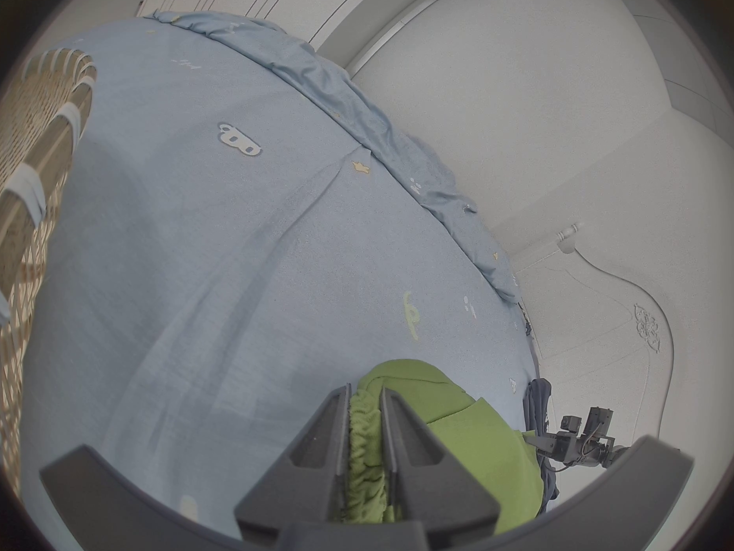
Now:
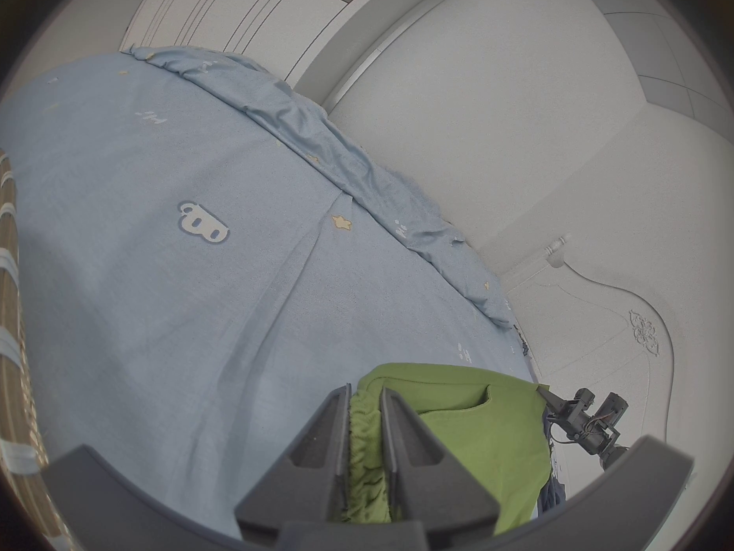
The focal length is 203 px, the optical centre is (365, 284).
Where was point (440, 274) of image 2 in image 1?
[450, 235]
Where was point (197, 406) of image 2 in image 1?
[218, 267]
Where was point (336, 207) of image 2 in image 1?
[356, 155]
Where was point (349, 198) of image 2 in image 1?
[367, 151]
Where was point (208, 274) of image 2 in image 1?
[242, 174]
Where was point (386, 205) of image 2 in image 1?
[402, 162]
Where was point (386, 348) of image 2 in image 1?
[397, 272]
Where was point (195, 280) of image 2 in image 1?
[231, 175]
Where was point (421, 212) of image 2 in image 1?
[436, 175]
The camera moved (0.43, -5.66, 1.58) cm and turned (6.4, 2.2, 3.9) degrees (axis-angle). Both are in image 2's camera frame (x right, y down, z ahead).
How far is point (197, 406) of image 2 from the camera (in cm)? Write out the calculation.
Same point in image 1: (218, 267)
Lens distortion: too large to triangulate
Depth ≈ 7.6 cm
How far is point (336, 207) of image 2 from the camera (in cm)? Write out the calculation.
Same point in image 1: (356, 155)
Lens distortion: too large to triangulate
Depth ≈ 31.3 cm
